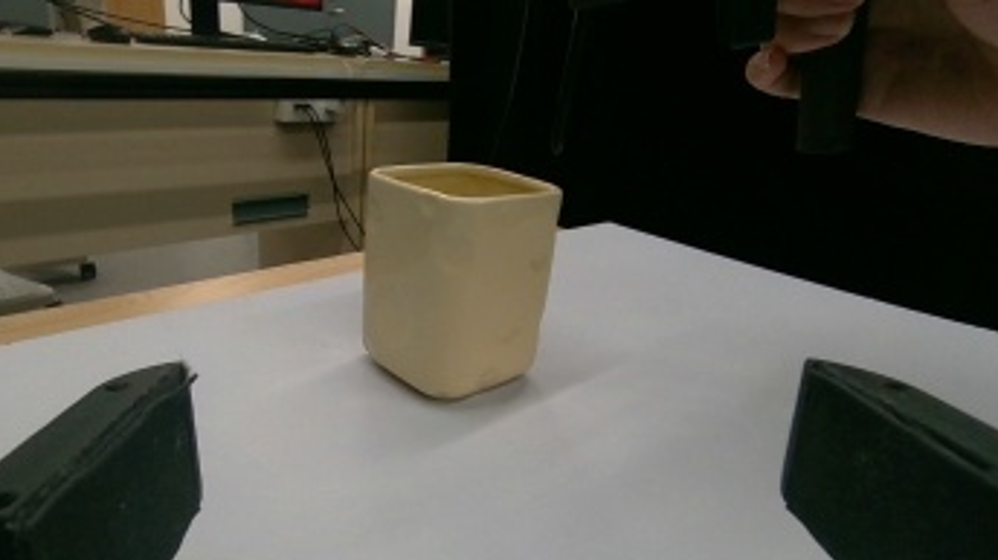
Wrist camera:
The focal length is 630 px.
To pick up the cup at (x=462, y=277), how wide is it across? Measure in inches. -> 3.9 in
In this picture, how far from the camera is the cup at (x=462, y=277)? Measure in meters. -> 0.297 m
